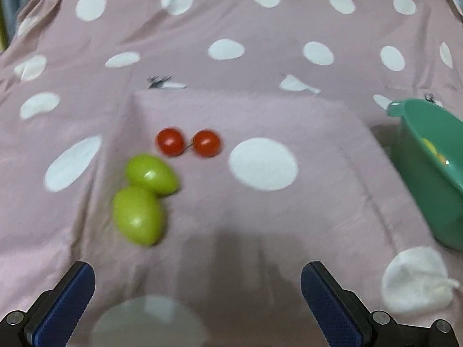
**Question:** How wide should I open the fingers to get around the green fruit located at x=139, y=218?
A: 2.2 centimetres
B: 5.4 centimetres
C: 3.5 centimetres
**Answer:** C

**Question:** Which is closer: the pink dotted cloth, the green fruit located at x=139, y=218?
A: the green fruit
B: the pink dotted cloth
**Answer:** B

